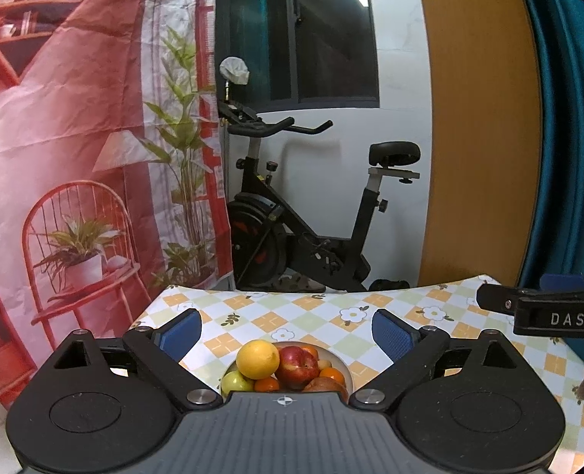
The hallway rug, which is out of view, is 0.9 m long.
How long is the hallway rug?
The hallway rug is 0.9 m long.

Please report the distance between the lens and the surface at <294, 230>. Answer in a sentence.
In camera coordinates, the surface at <294, 230> has a depth of 51 inches.

How far is the surface at <146, 200> to the heaped fruit bowl located at <347, 370>? Answer in a sentence.
The heaped fruit bowl located at <347, 370> lies at a distance from the surface at <146, 200> of about 34 inches.

What's the camera depth reading for the surface at <146, 200>? Answer in a sentence.
From the viewpoint of this photo, the surface at <146, 200> is 36 inches away.

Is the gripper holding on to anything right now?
Nothing that can be seen

what is distance of the heaped fruit bowl located at <347, 370> to the camera
Answer in a sentence.
The picture puts the heaped fruit bowl located at <347, 370> at a depth of 15 inches.

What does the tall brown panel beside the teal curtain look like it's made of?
It looks like it is made of wood.

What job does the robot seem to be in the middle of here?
It seems to be reaching toward the items on the table, perhaps to pick one up.

